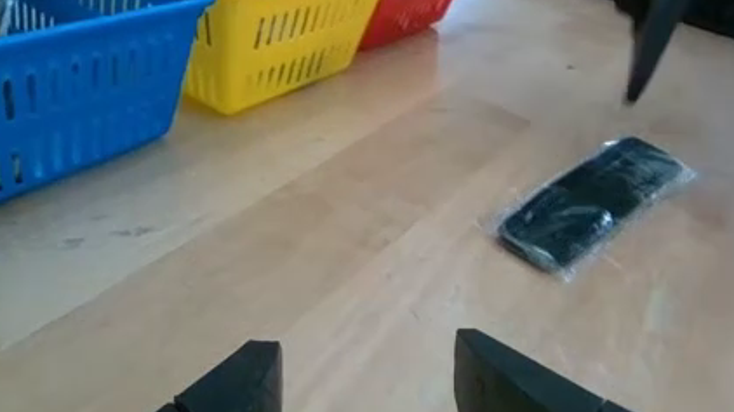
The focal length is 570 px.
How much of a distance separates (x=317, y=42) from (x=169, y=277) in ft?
0.465

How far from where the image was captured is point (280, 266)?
0.175 meters

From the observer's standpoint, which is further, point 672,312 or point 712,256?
point 712,256

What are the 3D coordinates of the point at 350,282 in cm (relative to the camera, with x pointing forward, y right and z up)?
(17.5, -0.6, -2.4)

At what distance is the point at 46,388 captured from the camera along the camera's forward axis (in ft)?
0.410

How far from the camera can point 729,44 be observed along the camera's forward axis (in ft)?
1.504

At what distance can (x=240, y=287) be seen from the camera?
16.4 cm

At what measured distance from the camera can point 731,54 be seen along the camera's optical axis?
1.440 ft

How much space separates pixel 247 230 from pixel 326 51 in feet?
0.391

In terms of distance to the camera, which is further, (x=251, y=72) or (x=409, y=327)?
(x=251, y=72)

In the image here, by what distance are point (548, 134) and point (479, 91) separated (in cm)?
4.7

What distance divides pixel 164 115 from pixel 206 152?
0.81 inches

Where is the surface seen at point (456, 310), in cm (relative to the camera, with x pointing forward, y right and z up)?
(17.4, 2.7, -3.2)

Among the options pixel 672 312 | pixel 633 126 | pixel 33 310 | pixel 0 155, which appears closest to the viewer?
pixel 33 310

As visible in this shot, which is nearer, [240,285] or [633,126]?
[240,285]

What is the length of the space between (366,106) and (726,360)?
173 millimetres

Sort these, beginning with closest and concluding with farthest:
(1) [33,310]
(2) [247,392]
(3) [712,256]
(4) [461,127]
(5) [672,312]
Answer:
(2) [247,392], (1) [33,310], (5) [672,312], (3) [712,256], (4) [461,127]

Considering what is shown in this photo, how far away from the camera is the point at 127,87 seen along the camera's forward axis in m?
0.189

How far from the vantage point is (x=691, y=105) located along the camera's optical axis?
0.348 meters

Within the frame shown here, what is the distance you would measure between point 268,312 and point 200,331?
2.0 centimetres

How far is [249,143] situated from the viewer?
0.228 metres

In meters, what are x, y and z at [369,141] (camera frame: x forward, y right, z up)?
(0.247, 0.000, 0.027)

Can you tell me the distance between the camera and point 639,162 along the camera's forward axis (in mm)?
271
